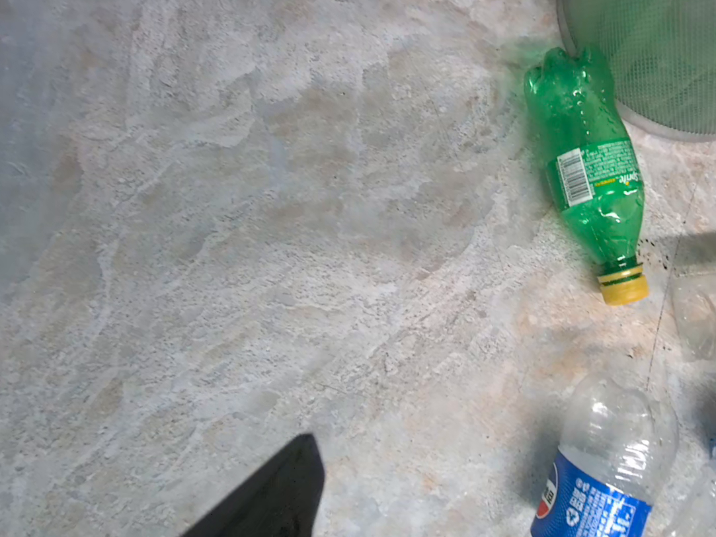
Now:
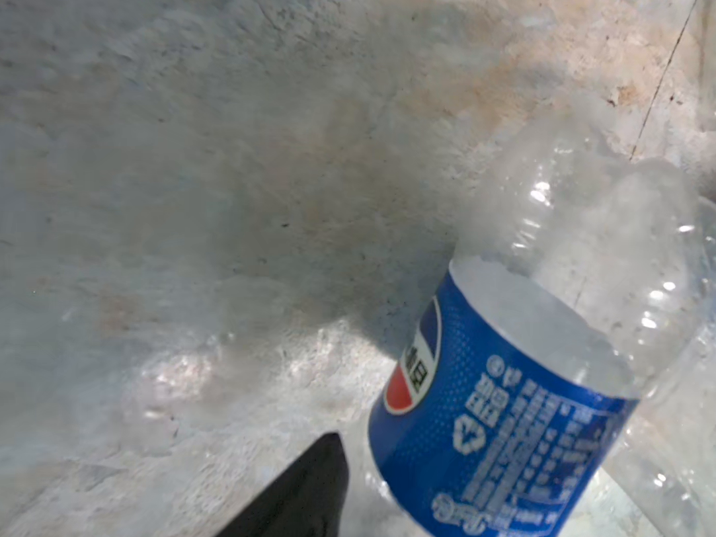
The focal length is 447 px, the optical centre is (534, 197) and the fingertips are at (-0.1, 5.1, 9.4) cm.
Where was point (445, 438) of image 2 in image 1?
[563, 520]
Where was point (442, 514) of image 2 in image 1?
out of view
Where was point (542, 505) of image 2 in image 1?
out of view
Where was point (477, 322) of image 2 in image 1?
[571, 466]
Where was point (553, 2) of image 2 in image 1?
[591, 315]
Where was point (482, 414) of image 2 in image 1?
[576, 505]
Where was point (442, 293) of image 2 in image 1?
[556, 458]
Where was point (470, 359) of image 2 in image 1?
[569, 482]
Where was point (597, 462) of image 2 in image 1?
[632, 535]
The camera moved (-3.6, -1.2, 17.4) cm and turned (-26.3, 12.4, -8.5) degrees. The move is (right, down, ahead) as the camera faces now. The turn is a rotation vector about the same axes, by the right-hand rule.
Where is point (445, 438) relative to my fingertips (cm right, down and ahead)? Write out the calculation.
Match in image 1: (563, 520)
Lens distortion: small, but non-square pixels can throw off triangulation
Depth by eye ≈ 9.3 cm
Right of the camera ≈ -1.8 cm
Down from the camera ≈ 4.7 cm
Offset = (right, down, depth) − fingertips = (-1.8, 4.7, 9.3) − (-0.1, 5.1, 9.4) = (-1.7, -0.4, -0.1) cm
Would closing now pinch that exact spot? yes
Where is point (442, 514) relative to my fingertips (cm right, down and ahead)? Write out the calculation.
Match in image 1: out of view, so can't triangulate
Depth by eye ≈ 9.1 cm
Right of the camera ≈ -1.9 cm
Down from the camera ≈ 6.1 cm
Offset = (right, down, depth) − fingertips = (-1.9, 6.1, 9.1) − (-0.1, 5.1, 9.4) = (-1.8, 1.0, -0.3) cm
Would closing now pinch that exact spot? yes
